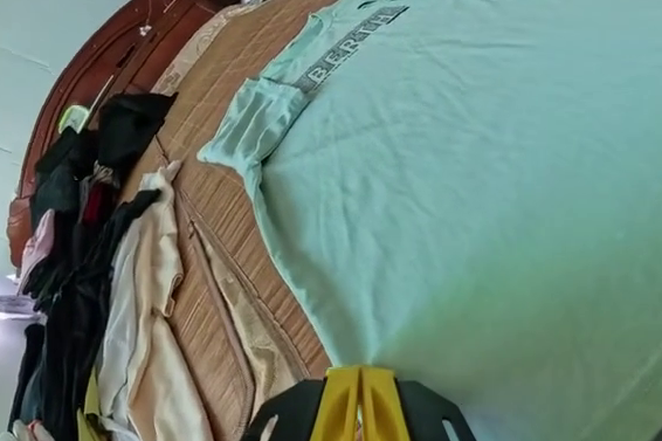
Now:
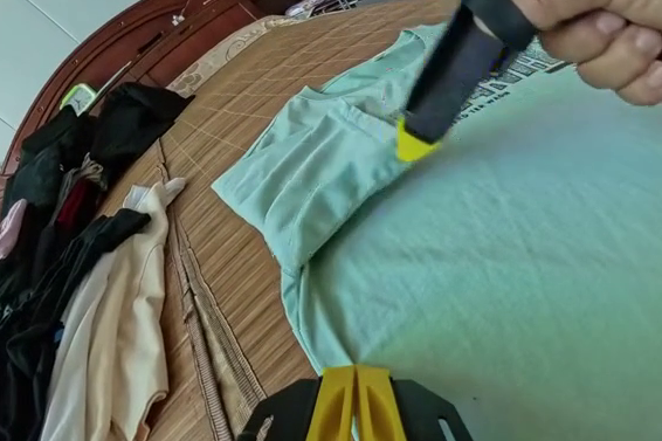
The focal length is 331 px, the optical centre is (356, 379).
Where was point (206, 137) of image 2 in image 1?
[191, 127]
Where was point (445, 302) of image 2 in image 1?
[297, 176]
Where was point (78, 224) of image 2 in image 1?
[103, 215]
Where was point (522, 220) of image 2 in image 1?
[336, 125]
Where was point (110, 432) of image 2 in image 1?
[151, 312]
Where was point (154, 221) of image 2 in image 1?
[164, 192]
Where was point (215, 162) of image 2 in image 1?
[198, 143]
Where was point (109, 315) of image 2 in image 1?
[144, 252]
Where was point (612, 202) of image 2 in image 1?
[384, 95]
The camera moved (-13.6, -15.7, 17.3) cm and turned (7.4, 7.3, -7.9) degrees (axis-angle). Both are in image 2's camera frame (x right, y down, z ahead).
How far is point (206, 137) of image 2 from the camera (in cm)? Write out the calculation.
Match in image 1: (191, 127)
Lens distortion: too large to triangulate
Estimated depth ≈ 58.1 cm
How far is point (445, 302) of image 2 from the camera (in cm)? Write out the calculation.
Match in image 1: (297, 176)
Lens distortion: too large to triangulate
Estimated depth ≈ 19.1 cm
